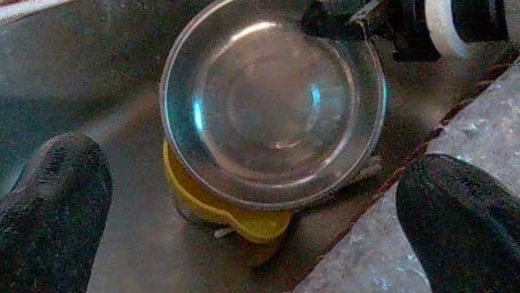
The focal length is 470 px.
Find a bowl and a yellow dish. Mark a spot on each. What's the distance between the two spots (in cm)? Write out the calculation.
Bowl: pixel (273, 109), depth: about 36.2 cm
Yellow dish: pixel (261, 227), depth: about 35.1 cm
Offset in the image plane: about 9.1 cm
Depth offset = 36.2 - 35.1 = 1.1 cm
Total distance = sqrt(offset in the image plane^2 + depth offset^2) = sqrt(9.1^2 + 1.1^2) = 9.2 cm
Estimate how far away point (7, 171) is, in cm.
40.5
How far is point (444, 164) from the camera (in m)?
0.092
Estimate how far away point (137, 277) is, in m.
0.367
